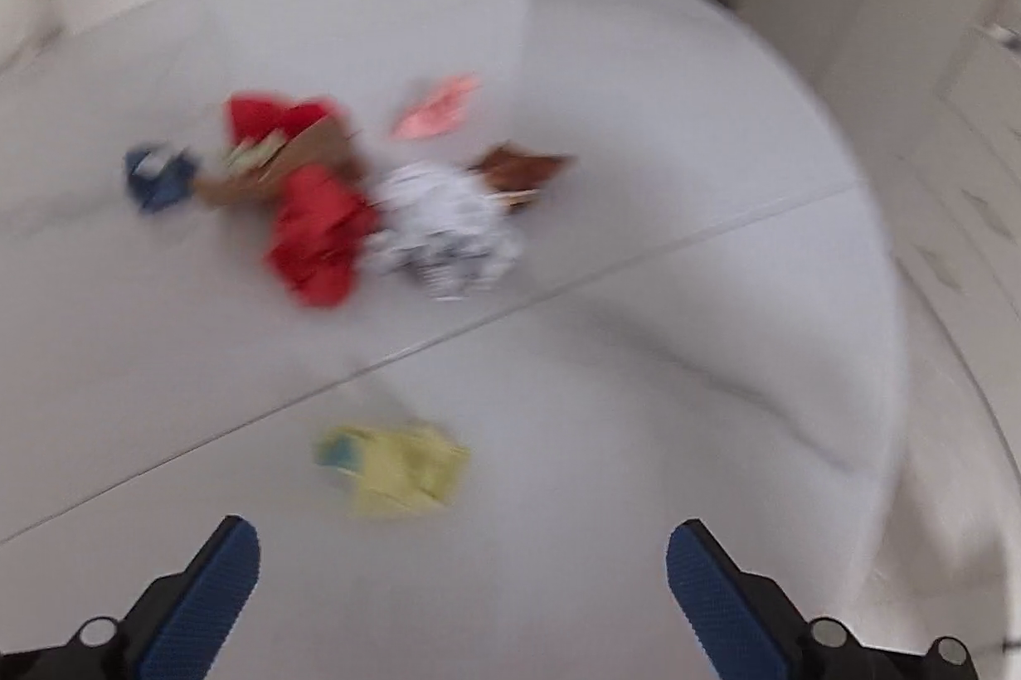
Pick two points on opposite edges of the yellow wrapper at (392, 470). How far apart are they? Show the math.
Actual size ~ 3.7 cm
Edges: (391, 427), (394, 516)
Apparent size = sqrt((394 - 391)**2 + (516 - 427)**2) = 89 px
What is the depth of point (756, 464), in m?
0.217
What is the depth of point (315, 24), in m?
0.373
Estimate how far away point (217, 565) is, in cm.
9.1
